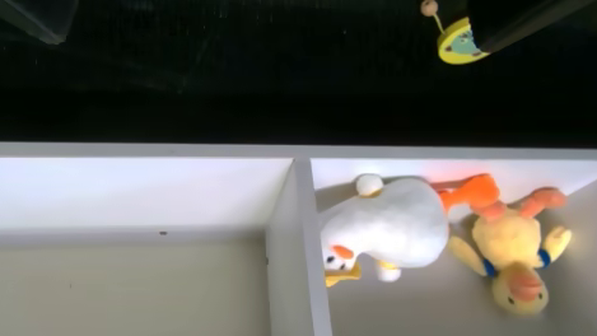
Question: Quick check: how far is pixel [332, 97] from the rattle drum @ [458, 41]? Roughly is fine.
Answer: 12cm.

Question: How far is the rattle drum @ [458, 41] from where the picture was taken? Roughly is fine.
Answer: 34cm.

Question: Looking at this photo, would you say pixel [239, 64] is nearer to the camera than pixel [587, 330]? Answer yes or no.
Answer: Yes.

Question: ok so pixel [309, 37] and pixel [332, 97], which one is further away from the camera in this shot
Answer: Pixel [332, 97].

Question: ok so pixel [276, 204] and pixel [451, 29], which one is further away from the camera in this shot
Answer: Pixel [276, 204].

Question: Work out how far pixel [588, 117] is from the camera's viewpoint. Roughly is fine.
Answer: 51cm.

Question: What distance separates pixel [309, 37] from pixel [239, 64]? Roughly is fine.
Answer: 6cm.

